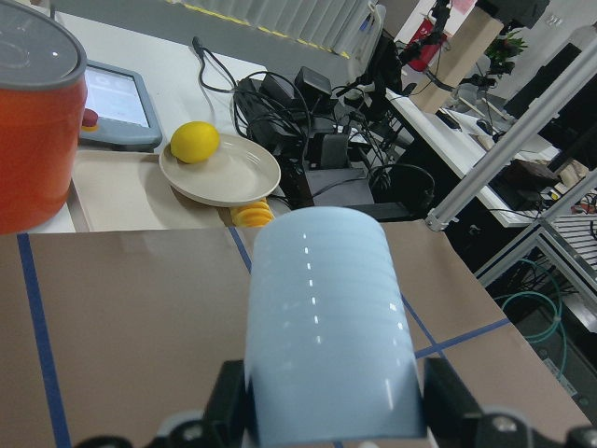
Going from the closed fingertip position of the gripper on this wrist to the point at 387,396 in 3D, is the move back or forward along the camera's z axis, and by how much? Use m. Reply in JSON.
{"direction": "back", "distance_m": 0.032}

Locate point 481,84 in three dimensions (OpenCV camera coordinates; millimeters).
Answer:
(756, -583, 1808)

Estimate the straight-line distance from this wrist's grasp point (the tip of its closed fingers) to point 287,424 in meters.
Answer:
0.037

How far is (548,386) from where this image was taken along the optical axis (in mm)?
685

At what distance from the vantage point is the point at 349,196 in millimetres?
793

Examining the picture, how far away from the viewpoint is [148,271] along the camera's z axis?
0.471 m

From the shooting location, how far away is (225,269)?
52.7 cm

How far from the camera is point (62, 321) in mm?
389

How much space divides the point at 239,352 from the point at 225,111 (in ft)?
2.045

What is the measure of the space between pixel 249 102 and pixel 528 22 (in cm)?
129.5

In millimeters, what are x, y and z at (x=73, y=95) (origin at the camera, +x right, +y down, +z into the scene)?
(-228, -129, 434)

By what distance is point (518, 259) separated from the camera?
135.1 cm

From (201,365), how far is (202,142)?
15.68 inches

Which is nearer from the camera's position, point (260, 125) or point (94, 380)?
point (94, 380)

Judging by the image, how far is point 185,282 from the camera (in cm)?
48.3

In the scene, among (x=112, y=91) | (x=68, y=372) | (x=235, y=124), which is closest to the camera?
(x=68, y=372)

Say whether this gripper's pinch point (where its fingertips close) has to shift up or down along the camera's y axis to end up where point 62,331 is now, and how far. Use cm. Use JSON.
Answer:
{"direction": "down", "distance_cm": 3.7}

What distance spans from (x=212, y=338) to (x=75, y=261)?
15.8cm

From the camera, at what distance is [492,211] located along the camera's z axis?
1.371 metres

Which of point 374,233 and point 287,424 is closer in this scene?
point 287,424

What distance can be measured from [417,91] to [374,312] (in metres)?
1.737

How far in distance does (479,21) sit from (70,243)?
5.119 feet

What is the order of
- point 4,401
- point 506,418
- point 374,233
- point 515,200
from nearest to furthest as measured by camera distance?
1. point 506,418
2. point 374,233
3. point 4,401
4. point 515,200

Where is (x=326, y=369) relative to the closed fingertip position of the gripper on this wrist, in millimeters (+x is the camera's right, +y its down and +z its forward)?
(-4, -14, -30)

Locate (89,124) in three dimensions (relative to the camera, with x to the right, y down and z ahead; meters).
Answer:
(-0.311, -0.146, 0.637)

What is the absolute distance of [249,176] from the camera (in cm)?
73.8

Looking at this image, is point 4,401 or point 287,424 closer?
point 287,424
